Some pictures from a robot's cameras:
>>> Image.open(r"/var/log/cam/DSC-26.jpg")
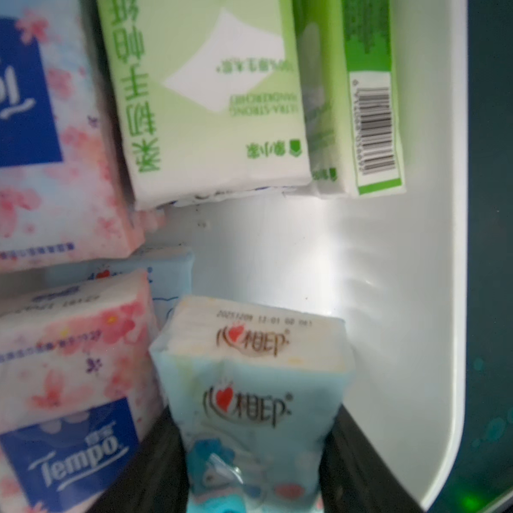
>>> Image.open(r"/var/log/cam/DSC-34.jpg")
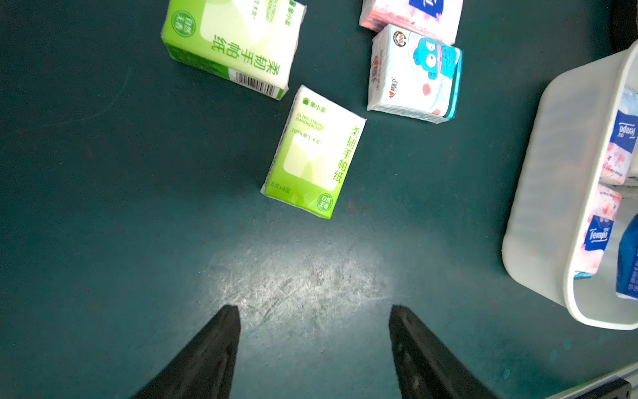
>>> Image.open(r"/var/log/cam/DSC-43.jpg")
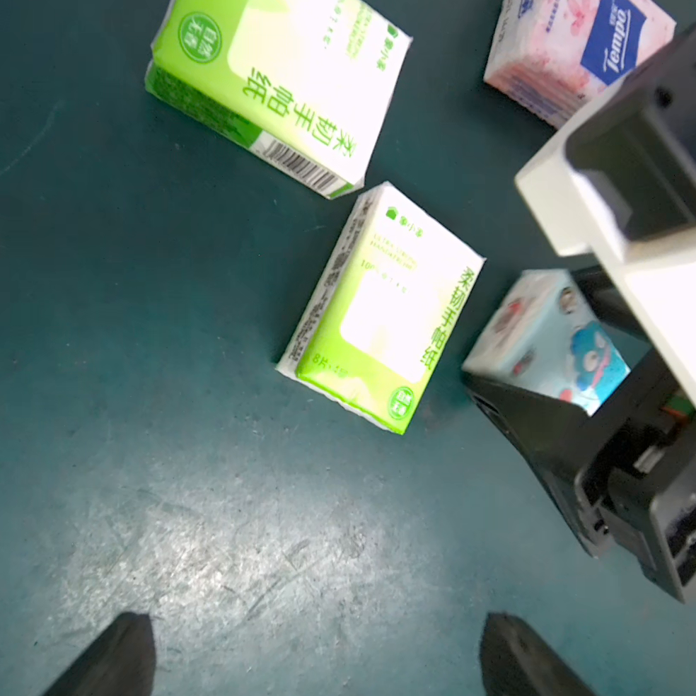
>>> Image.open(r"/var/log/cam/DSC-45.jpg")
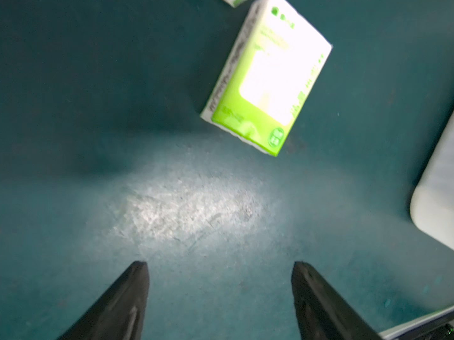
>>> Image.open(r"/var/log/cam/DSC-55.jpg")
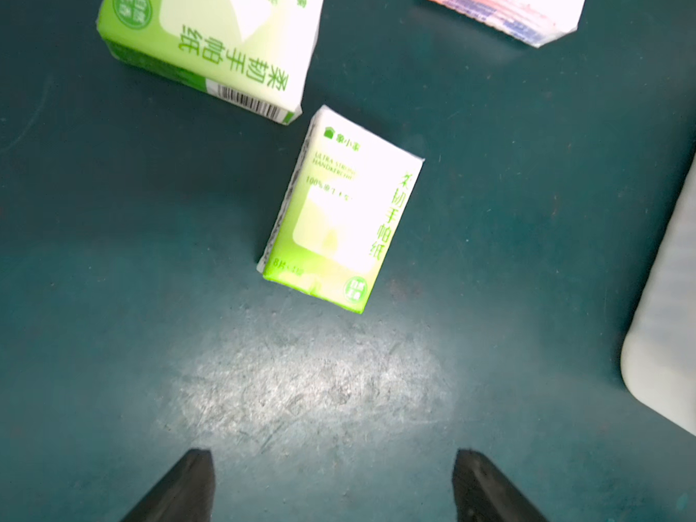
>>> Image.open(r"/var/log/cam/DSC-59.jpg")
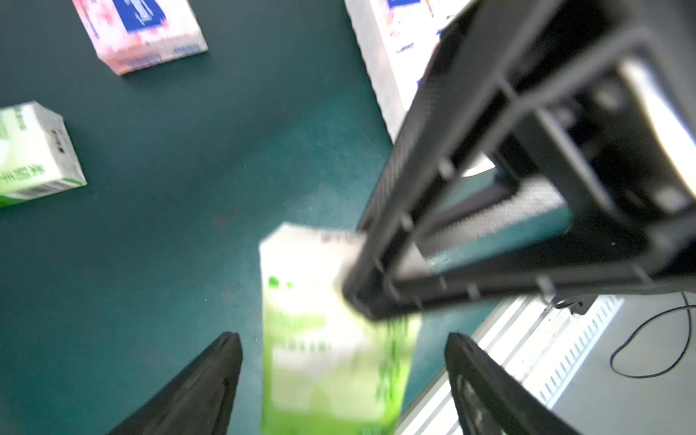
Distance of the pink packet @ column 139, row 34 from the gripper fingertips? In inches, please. 9.7 inches.
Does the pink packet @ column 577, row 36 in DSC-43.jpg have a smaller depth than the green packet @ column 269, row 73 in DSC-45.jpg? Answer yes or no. No.
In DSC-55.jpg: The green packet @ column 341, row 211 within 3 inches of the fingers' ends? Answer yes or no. No.
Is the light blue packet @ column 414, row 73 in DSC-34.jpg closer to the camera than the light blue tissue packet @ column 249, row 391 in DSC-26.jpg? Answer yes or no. No.
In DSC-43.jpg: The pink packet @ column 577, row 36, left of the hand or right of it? Right.
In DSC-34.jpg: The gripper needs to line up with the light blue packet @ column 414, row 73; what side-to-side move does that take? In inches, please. 2.8 inches to the right.
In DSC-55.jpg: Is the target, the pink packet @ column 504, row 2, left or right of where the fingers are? Right.
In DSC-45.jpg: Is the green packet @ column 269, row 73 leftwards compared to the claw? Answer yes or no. No.
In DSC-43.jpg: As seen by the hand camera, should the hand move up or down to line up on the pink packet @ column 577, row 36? Up.
